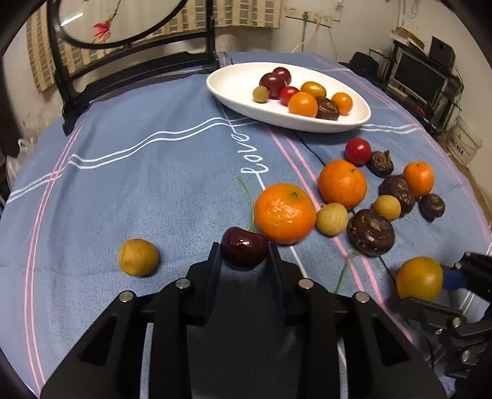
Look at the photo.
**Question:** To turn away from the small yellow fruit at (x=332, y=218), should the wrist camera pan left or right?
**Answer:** Left

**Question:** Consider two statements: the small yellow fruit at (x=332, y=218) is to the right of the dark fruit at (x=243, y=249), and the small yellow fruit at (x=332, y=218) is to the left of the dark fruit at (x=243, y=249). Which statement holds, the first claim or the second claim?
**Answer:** The first claim

